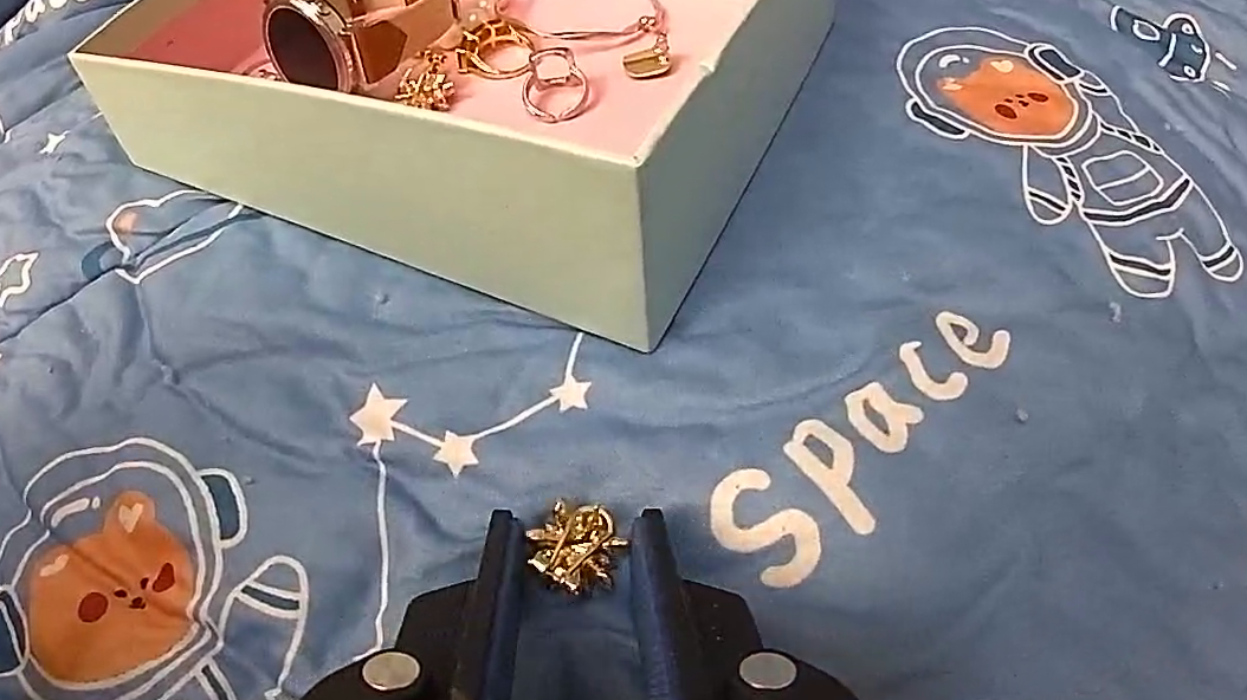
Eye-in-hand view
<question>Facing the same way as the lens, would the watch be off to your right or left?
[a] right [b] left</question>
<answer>b</answer>
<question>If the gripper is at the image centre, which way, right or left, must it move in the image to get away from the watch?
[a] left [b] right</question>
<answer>b</answer>
